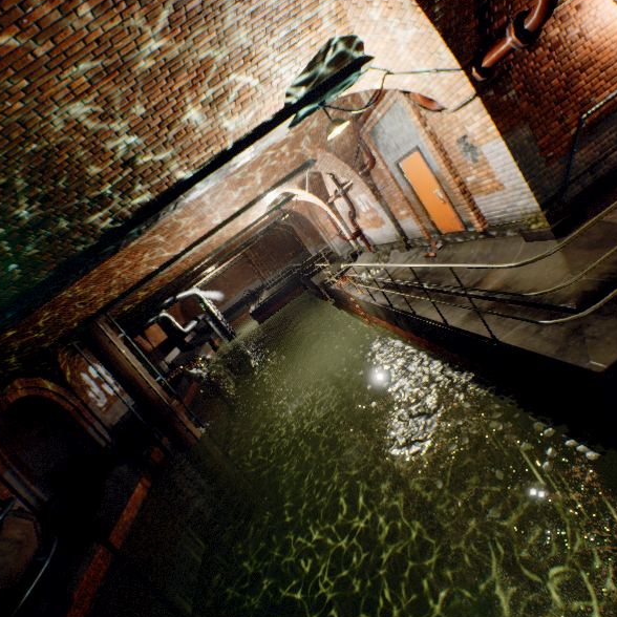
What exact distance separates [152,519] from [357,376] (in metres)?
10.9

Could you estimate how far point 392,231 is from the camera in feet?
35.7

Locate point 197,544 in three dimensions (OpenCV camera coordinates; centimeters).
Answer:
(-398, 846, 1211)

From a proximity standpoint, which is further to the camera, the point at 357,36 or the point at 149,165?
the point at 357,36

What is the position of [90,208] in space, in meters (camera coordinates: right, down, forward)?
(-2.69, -1.24, 4.08)

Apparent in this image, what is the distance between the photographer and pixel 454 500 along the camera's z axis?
8.87 metres

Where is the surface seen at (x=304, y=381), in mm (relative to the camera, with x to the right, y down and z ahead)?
(-269, 4960, 22907)

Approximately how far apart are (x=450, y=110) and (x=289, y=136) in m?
3.60

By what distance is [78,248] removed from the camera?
459 cm

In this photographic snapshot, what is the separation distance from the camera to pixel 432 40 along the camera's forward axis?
4.47 metres

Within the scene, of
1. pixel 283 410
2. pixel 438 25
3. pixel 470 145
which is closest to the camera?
pixel 438 25

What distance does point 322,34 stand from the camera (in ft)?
13.3

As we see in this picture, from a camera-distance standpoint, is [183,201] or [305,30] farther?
[183,201]

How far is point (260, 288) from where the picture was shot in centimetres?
3946

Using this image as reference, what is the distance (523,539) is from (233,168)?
9.10m

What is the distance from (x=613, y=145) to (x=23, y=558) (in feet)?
38.7

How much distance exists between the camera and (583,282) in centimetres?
456

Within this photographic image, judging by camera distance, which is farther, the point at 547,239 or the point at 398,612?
the point at 398,612

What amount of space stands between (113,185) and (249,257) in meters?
25.7

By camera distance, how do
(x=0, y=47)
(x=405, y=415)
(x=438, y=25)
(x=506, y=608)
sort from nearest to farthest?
1. (x=0, y=47)
2. (x=438, y=25)
3. (x=506, y=608)
4. (x=405, y=415)

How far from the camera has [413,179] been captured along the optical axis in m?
8.18

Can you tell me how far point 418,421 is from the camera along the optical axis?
11.8 metres

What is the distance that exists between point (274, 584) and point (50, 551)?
6.92 m
